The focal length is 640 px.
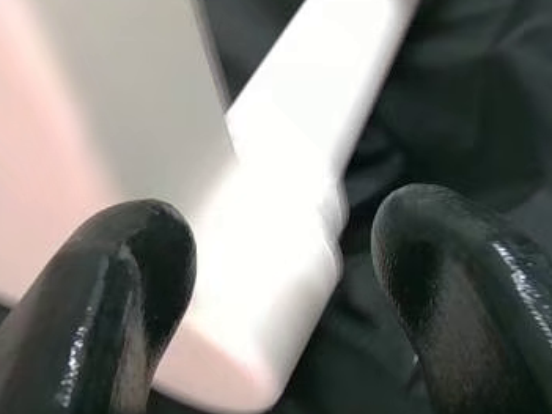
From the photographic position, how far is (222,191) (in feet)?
0.504

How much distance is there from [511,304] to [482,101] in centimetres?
13.2

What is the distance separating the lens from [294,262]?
14.5 cm

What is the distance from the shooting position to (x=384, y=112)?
0.193 meters

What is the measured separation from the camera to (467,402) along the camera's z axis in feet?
0.250

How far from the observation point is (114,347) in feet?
0.211

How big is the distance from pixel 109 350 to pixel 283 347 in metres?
0.080

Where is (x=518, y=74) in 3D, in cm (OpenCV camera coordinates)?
(7.2, -3.9, 19.2)

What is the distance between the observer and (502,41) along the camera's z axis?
0.203 meters

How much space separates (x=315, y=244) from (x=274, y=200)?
1.5 centimetres

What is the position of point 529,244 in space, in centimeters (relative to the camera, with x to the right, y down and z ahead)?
(2.9, 0.4, 7.5)

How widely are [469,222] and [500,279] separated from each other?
0.036 feet

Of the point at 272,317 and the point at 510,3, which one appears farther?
the point at 510,3

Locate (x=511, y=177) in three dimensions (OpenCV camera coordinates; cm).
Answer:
(6.1, -0.8, 16.9)

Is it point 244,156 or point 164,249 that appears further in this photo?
point 244,156

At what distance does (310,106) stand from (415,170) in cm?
3.5

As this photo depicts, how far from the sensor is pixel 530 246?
0.075 metres

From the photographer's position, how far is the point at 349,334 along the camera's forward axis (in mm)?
141

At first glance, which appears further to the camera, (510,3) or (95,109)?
(510,3)

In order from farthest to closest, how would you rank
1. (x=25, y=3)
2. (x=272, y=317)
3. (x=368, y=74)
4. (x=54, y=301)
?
(x=368, y=74), (x=272, y=317), (x=25, y=3), (x=54, y=301)

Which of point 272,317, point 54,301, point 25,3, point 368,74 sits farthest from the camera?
point 368,74

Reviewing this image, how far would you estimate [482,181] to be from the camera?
0.556ft
